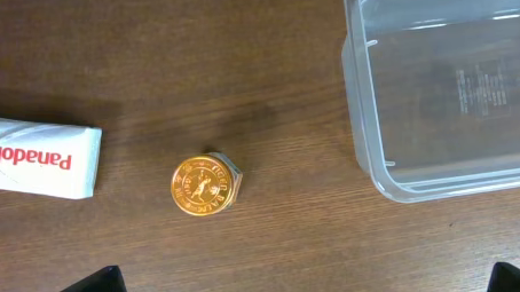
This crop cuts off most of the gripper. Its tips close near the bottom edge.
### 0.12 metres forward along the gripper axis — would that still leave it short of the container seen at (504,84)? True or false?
True.

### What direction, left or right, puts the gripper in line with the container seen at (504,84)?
Right.

